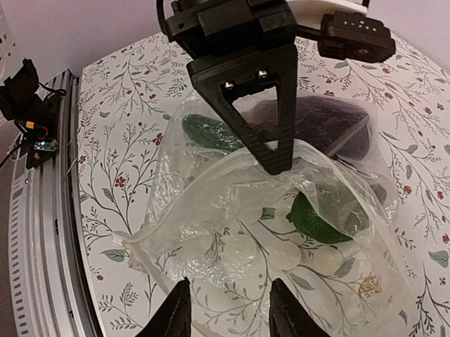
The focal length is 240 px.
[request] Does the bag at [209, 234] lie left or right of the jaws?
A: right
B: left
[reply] B
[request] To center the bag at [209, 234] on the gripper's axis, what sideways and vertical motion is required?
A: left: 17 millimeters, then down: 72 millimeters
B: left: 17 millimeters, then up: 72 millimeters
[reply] A
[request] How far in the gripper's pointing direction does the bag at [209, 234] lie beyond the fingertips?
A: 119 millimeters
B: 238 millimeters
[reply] A
